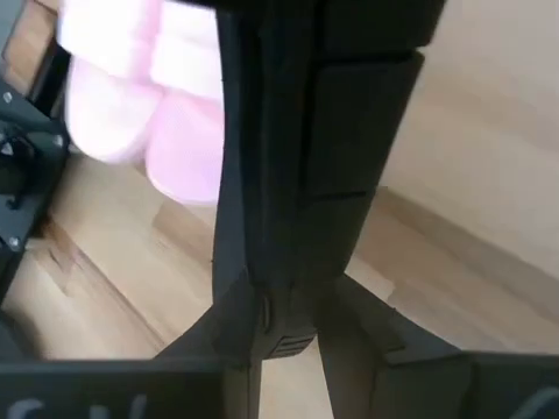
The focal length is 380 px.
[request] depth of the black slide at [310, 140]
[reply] 5.9 cm.
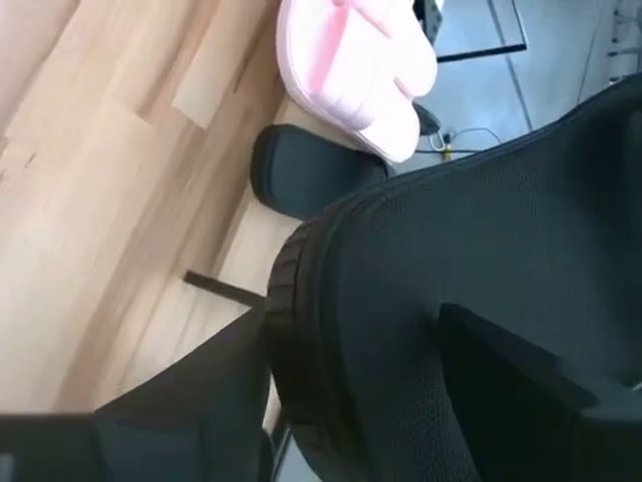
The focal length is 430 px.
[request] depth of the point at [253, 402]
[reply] 8.5 cm.
